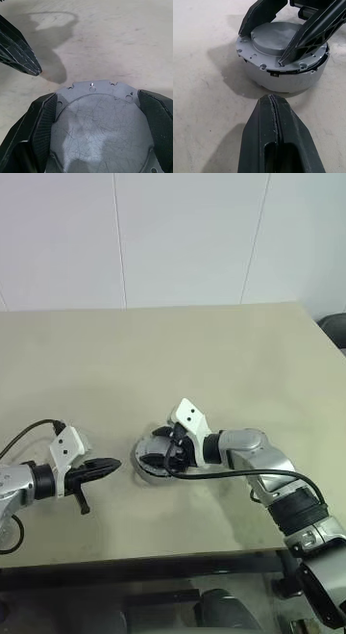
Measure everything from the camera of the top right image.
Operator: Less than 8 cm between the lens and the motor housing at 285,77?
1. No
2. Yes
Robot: 1. No
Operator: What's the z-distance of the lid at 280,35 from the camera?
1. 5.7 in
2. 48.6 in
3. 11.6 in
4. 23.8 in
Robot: 1. 5.7 in
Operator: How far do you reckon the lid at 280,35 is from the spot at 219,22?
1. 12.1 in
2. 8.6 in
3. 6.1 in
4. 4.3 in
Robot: 3. 6.1 in
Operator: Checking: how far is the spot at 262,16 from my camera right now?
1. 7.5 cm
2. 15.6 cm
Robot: 2. 15.6 cm
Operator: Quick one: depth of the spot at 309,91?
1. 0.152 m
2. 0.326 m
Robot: 1. 0.152 m
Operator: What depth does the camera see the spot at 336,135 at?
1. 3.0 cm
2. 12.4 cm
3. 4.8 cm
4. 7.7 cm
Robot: 2. 12.4 cm
